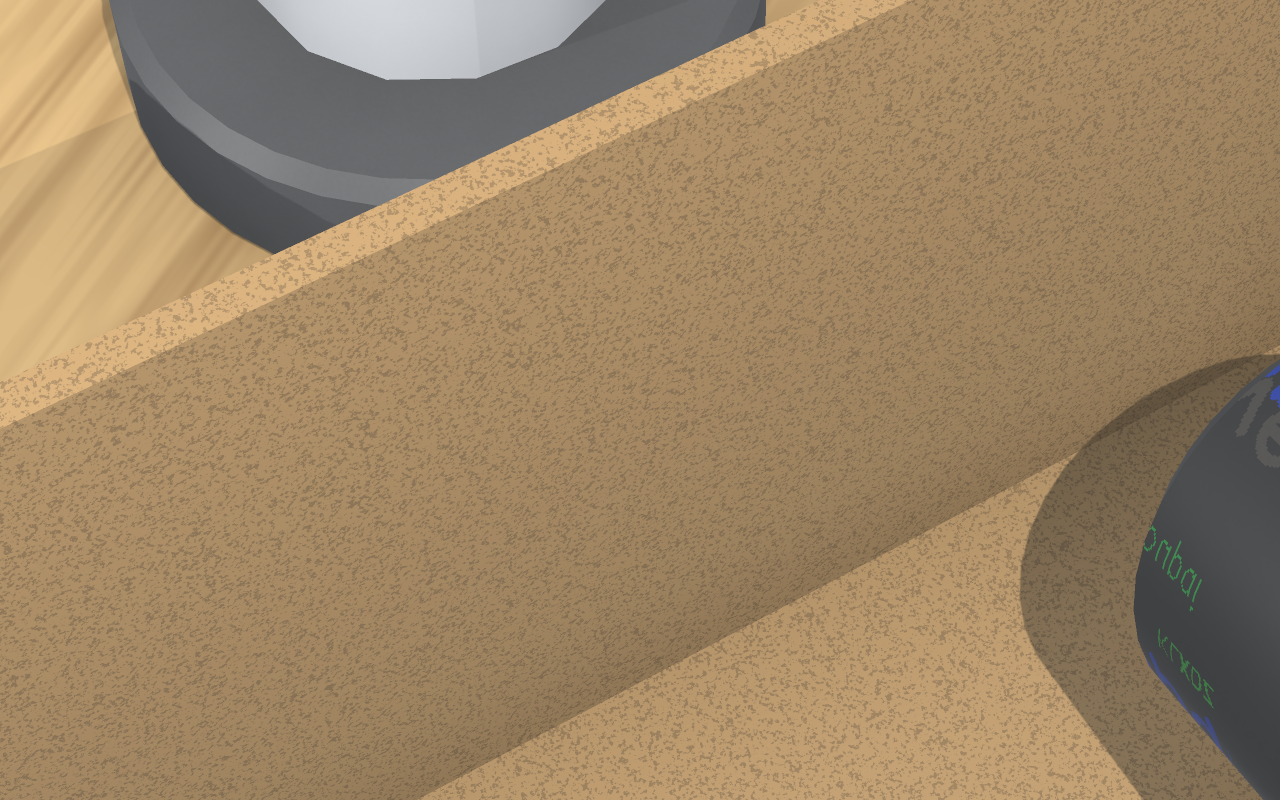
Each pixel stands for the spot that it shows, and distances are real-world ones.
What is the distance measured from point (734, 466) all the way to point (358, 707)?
0.078m

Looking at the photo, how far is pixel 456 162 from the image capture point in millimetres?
618

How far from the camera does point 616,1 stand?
641mm

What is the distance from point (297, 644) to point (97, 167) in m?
0.188

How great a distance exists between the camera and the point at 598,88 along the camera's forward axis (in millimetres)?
628

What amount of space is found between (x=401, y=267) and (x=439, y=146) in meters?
0.178

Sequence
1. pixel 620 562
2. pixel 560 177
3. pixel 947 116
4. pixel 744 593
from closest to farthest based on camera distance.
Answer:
1. pixel 560 177
2. pixel 947 116
3. pixel 620 562
4. pixel 744 593

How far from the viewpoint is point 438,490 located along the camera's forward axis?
497mm

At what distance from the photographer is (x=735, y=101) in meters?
0.458

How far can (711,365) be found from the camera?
51.3 centimetres

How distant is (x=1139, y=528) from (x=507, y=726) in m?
0.132

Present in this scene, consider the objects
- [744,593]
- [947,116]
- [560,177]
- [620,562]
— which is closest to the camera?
[560,177]

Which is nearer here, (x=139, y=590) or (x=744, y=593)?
(x=139, y=590)

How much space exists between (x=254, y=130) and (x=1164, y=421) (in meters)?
0.192

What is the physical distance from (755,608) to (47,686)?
16.0 cm

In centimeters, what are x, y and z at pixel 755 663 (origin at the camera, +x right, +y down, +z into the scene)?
(2.2, 5.0, 59.1)

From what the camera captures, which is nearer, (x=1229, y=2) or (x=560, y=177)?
(x=560, y=177)

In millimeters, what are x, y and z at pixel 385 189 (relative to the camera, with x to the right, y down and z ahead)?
(-51, -42, 617)

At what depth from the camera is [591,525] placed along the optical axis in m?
0.532

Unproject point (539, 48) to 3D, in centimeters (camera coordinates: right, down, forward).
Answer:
(-2.1, -7.2, 63.2)

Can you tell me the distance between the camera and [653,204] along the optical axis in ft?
1.534

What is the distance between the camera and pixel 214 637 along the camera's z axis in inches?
19.45
